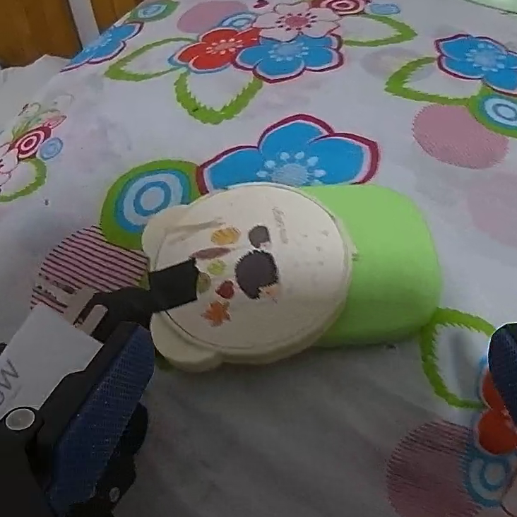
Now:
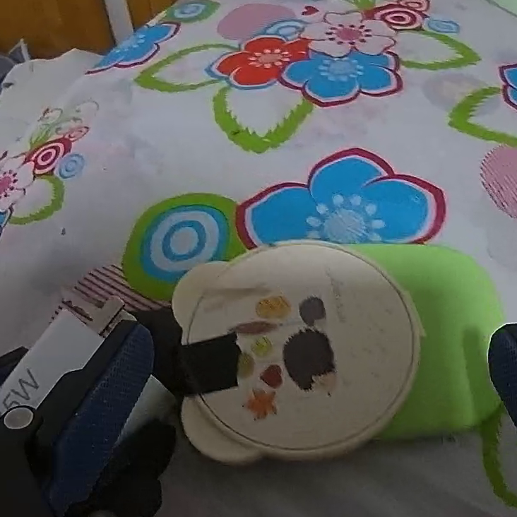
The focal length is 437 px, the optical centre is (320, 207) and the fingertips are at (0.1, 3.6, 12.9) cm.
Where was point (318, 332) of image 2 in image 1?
[264, 252]
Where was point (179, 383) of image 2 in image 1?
[148, 303]
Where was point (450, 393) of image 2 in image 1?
[385, 303]
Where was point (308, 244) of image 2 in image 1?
[255, 185]
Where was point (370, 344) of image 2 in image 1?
[309, 259]
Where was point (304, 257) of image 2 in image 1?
[252, 195]
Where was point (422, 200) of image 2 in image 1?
[359, 151]
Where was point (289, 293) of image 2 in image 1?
[239, 224]
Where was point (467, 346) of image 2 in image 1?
[399, 264]
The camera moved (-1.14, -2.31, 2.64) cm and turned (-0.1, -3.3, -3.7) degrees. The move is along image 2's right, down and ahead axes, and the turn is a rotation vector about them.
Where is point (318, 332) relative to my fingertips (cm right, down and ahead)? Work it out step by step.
Same point in image 1: (264, 252)
Lens distortion: small
With the camera's turn undone = (264, 252) rotated by (0.1, 3.3, 3.7) degrees = (287, 248)
Shift in y = 248 - 332 = -84 px
Pixels from centre = 248 - 207 = 41 px
Depth = (focal length * move down - pixels from centre * move ahead) / shift = (437 * (-2.31) - 41 * 2.64) / (-84) = (-1009.47 - 108.24) / (-84) = -1117.71 / (-84) = 13.3 cm
Right of the camera = (x - centre x) * depth / focal length = (318 - 320) * 13.3 / 437 = -0.1 cm
Down from the camera = (y - centre y) * depth / focal length = (332 - 207) * 13.3 / 437 = 3.8 cm
Offset = (right, down, depth) - fingertips = (-0.1, 3.8, 13.3) - (0.1, 3.6, 12.9) = (-0.2, 0.2, 0.4) cm
Between the fingers? yes
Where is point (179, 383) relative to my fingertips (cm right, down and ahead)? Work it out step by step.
Same point in image 1: (148, 303)
Lens distortion: too large to triangulate
Estimated depth ~ 11.9 cm
Right of the camera ~ -4.2 cm
Down from the camera ~ 5.3 cm
Offset = (right, down, depth) - fingertips = (-4.2, 5.3, 11.9) - (0.1, 3.6, 12.9) = (-4.3, 1.7, -1.0) cm
Between the fingers? maybe
